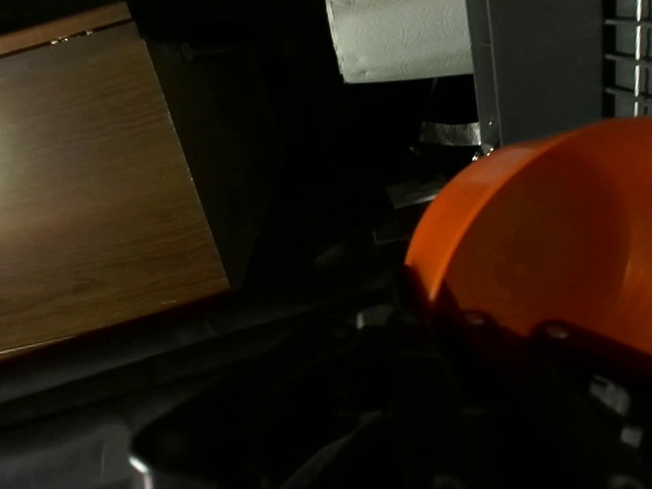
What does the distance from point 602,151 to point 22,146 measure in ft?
2.213

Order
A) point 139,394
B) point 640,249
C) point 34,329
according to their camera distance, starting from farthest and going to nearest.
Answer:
point 34,329, point 139,394, point 640,249

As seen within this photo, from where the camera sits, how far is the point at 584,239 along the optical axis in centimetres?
19.8

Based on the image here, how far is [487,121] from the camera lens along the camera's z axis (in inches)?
20.13

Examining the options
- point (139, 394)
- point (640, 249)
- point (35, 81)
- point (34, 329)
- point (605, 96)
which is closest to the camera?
point (640, 249)

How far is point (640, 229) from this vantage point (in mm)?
193

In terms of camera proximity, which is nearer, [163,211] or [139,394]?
[139,394]

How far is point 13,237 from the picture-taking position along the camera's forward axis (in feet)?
2.242

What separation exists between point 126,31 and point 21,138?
198 mm

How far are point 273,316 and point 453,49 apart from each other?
416 mm

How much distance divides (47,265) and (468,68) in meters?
0.647

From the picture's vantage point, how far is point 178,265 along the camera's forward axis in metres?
0.694

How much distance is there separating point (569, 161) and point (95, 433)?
418 millimetres

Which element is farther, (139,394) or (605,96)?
(605,96)

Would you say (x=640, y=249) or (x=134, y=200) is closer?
(x=640, y=249)

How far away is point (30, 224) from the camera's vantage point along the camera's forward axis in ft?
2.215

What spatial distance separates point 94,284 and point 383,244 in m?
0.432

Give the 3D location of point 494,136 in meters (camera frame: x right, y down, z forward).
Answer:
(0.170, -0.109, 0.506)

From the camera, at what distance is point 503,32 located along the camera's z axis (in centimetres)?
44.7

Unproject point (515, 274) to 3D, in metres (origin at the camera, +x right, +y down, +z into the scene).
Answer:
(0.076, 0.012, 0.201)

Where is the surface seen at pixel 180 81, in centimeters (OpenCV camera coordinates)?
(-20.4, -22.9, 69.8)

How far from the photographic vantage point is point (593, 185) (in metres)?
0.186

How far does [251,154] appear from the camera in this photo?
1102mm
